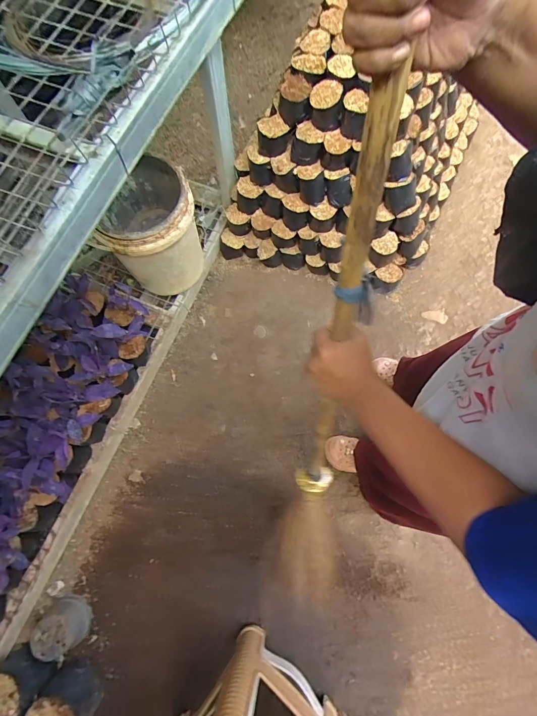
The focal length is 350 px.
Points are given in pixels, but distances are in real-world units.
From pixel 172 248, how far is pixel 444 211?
1.102 m

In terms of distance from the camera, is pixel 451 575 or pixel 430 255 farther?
pixel 430 255

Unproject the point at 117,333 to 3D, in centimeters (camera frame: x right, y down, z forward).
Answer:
(-46.1, -7.6, 107.3)

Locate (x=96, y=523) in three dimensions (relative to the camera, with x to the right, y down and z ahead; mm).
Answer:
(-598, 575, 1220)

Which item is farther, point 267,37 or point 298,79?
point 267,37

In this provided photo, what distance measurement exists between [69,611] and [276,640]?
0.636 m

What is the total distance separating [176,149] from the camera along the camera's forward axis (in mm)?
1668

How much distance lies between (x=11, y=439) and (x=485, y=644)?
152.8 cm

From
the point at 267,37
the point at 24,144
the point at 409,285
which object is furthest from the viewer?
the point at 267,37

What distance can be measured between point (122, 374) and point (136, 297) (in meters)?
0.379

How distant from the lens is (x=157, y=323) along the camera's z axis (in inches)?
52.10

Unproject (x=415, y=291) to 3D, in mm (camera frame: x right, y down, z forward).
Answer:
(580, -261, 1382)

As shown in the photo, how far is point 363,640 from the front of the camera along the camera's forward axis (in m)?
1.081

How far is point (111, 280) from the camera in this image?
1.399m

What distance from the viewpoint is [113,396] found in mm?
1137

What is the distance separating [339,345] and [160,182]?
107.2 centimetres

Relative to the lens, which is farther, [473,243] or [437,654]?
[473,243]

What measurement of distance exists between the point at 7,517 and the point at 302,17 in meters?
2.524

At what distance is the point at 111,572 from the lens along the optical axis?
1.176m

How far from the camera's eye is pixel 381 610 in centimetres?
110.1

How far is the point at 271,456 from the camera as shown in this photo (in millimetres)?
1246

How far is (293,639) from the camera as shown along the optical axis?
1.069m

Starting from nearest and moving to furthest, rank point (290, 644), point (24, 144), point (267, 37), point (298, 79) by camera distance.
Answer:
point (24, 144) → point (298, 79) → point (290, 644) → point (267, 37)
